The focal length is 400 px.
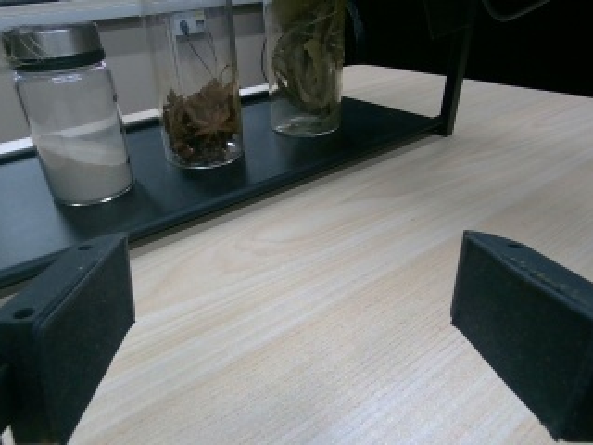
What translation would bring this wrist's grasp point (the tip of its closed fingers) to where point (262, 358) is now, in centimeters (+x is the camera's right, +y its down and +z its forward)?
(-1.4, 4.8, 4.9)

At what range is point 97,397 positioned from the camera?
14.6cm

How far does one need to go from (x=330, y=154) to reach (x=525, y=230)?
14.8cm

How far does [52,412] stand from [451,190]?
0.894ft

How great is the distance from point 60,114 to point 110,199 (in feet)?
0.207

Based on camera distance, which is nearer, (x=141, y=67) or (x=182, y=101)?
(x=182, y=101)

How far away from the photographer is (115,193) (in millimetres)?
266

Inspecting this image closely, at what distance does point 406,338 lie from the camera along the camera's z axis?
17.2 cm

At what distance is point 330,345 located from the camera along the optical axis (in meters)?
0.169

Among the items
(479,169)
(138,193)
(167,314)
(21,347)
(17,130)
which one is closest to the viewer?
(21,347)

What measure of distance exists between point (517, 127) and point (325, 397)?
346 mm

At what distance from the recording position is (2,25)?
1187 mm

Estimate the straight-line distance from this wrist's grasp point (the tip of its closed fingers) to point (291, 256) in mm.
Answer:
109

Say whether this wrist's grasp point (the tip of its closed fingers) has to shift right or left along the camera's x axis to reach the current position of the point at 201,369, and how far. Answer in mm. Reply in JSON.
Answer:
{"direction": "left", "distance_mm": 38}

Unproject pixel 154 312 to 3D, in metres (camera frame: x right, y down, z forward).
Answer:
(-0.067, 0.043, 0.185)

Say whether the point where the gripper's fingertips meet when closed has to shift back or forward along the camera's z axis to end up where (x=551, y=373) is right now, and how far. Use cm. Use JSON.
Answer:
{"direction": "back", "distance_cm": 4.2}

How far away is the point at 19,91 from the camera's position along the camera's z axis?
222 mm

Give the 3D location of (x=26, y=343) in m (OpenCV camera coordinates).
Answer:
(-0.041, 0.019, 0.058)

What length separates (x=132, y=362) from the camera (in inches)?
6.31

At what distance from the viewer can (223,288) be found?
200mm

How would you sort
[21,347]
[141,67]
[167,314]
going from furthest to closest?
[141,67] → [167,314] → [21,347]

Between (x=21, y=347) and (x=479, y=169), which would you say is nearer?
(x=21, y=347)

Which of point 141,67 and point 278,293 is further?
point 141,67

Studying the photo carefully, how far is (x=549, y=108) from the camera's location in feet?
1.426

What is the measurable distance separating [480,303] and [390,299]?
105 millimetres

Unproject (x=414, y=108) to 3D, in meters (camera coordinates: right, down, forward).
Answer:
(0.129, -0.126, 0.457)

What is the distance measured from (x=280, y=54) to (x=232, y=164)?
0.100 metres
